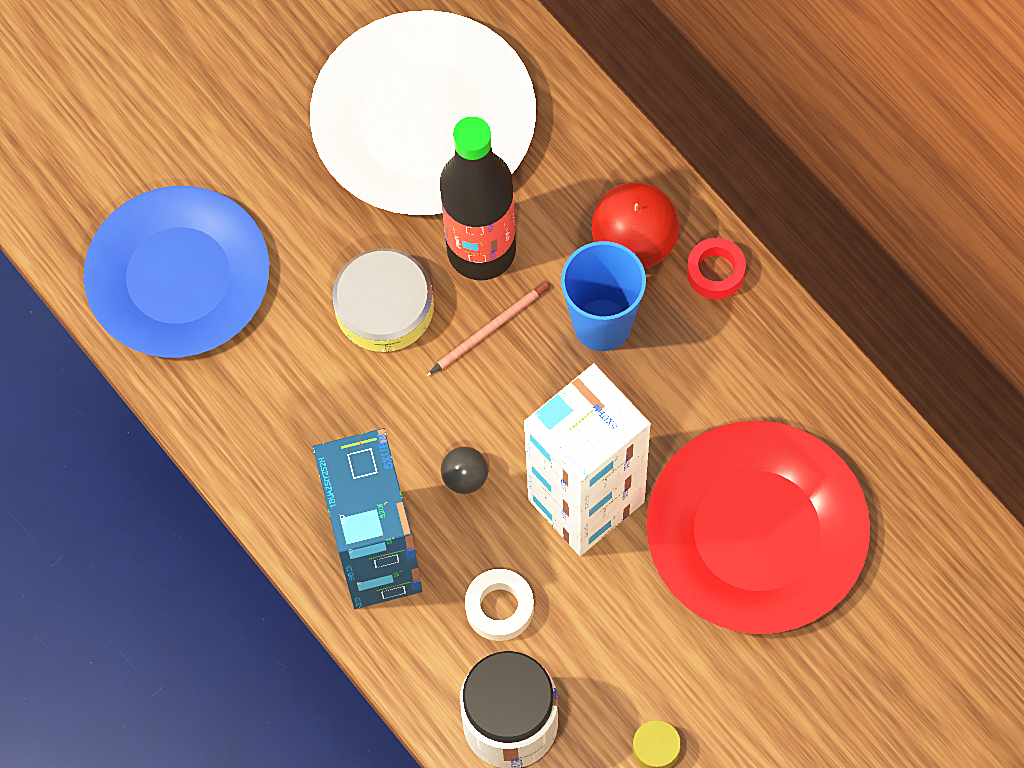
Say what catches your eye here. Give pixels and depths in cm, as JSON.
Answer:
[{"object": "cylinder", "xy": [656, 745], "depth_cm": 222.7}, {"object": "ball", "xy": [464, 470], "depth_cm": 229.4}]

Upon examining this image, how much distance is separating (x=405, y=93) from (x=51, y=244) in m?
0.338

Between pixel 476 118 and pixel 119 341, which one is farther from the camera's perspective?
pixel 119 341

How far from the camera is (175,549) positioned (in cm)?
302.2

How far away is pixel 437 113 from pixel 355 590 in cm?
45.7

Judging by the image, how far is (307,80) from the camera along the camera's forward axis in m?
2.465

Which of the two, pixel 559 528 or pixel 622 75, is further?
pixel 622 75

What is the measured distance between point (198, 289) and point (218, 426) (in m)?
0.126

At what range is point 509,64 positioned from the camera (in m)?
2.445

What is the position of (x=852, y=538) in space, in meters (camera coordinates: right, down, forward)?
(0.281, 0.128, 2.293)

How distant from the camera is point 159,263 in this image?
7.882 feet

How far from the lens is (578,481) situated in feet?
6.971

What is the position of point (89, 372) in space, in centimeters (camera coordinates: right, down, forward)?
(-47.2, -1.3, 309.6)

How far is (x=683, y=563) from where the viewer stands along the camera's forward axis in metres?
2.291

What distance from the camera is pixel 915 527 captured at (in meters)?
2.309

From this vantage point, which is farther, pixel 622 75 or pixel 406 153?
pixel 622 75

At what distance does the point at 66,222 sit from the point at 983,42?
2.663ft

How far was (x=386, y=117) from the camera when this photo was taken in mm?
2446
